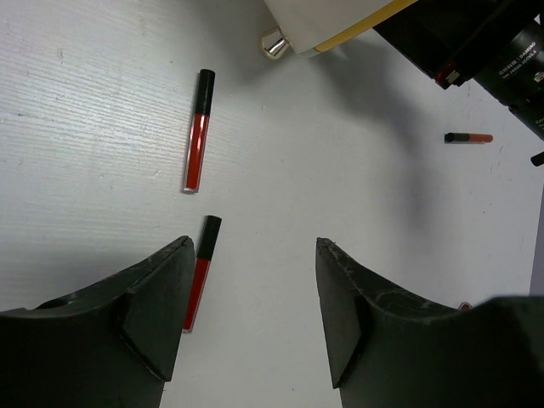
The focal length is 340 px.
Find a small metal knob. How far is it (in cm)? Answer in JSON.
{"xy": [274, 44], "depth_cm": 29.6}
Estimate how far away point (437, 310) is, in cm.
7.0
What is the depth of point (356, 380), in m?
0.080
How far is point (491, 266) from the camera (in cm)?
54.6
